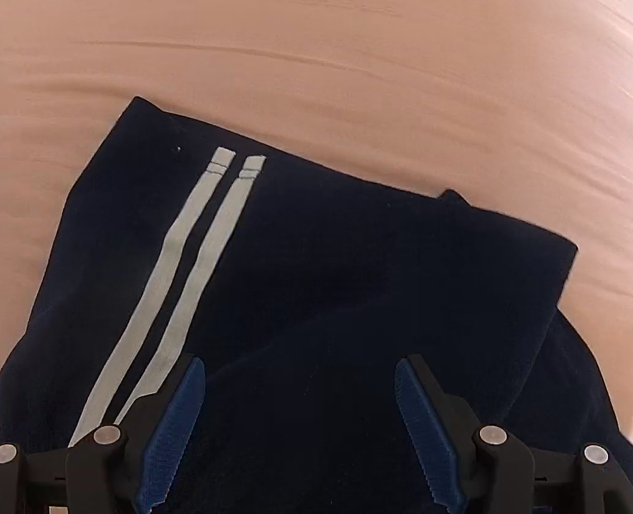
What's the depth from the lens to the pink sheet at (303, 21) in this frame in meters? 0.226
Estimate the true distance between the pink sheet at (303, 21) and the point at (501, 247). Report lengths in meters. 0.197
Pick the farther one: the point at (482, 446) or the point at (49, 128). point at (49, 128)
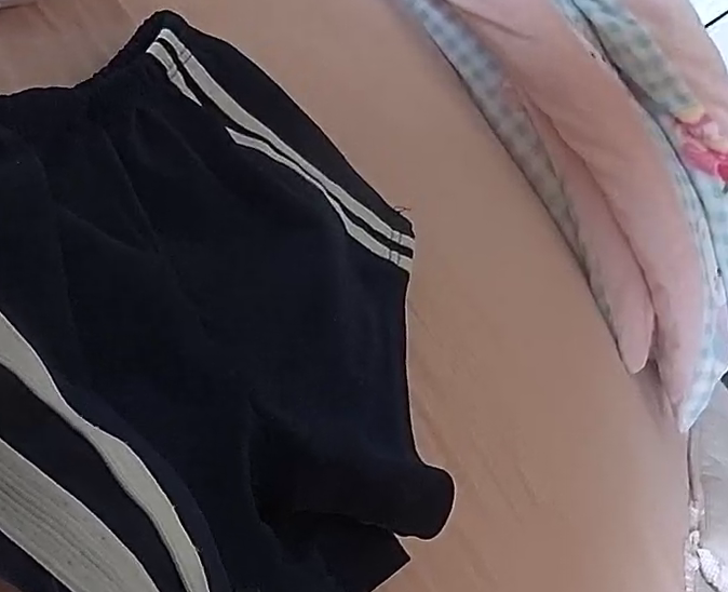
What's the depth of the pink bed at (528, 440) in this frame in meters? 0.474
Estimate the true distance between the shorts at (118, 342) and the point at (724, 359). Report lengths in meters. 0.828
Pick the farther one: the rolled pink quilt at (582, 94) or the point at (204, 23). rolled pink quilt at (582, 94)
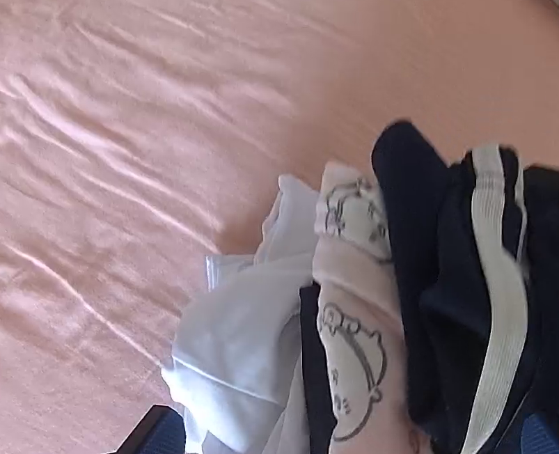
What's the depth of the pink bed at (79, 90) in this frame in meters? 0.302
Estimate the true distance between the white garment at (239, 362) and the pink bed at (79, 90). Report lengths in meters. 0.256
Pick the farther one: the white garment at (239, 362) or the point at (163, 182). point at (163, 182)
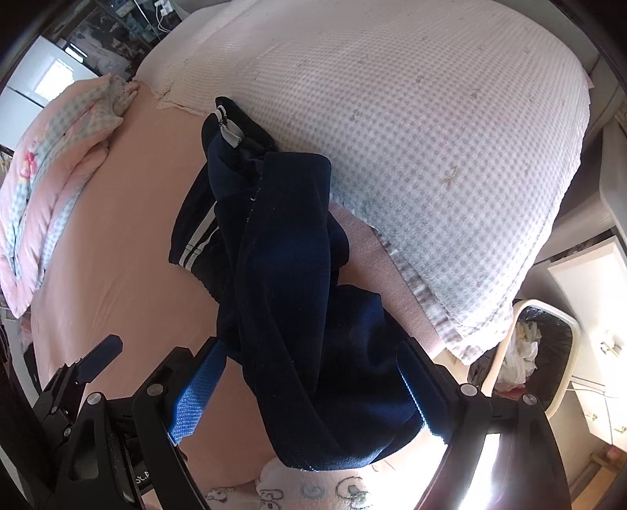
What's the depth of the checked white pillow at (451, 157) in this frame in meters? 0.107
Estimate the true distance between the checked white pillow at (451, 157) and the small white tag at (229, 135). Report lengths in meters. 0.167
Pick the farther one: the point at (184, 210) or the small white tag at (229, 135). point at (184, 210)
